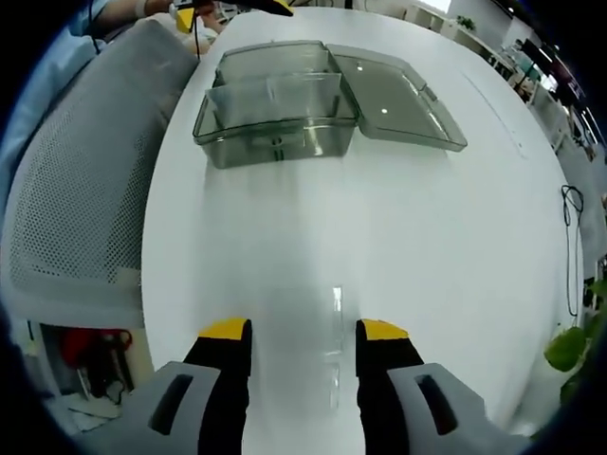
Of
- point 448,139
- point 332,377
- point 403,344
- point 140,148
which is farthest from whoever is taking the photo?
point 140,148

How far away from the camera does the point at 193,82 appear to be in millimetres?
206

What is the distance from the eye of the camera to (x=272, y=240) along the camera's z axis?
5.53 inches

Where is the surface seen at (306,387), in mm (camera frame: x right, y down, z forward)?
(2, 110, 111)

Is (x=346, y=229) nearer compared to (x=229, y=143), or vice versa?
(x=229, y=143)

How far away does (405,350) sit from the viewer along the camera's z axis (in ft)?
0.210

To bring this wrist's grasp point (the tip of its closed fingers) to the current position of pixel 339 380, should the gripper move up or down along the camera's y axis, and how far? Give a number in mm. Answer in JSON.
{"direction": "down", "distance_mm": 44}

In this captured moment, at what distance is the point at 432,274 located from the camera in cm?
13.2

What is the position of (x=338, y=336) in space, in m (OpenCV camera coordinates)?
(0.023, 0.072, 0.122)

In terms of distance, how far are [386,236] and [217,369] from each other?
135 mm

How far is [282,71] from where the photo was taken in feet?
0.645

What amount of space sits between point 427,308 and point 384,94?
0.198m

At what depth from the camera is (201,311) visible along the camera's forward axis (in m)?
0.126

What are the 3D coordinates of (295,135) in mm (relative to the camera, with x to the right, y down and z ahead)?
(-6, -65, 123)

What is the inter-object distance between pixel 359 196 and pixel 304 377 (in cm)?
14.1

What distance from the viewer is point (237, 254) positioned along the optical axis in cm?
13.8

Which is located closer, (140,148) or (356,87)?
(356,87)

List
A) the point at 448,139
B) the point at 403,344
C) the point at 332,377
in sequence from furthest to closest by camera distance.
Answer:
the point at 448,139
the point at 332,377
the point at 403,344

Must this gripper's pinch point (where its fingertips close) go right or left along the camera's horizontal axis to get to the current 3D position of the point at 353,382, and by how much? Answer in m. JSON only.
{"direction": "right", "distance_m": 0.031}

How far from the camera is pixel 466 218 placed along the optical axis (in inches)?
5.69

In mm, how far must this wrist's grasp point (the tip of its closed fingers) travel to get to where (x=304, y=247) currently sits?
52

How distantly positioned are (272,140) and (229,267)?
0.094m

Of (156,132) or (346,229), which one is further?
(156,132)

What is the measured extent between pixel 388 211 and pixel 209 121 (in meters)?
0.162

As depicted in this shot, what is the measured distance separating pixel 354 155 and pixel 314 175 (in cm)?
4.1

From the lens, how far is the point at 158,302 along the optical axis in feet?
0.415

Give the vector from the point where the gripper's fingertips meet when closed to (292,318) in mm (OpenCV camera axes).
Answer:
(-12, -3, 0)
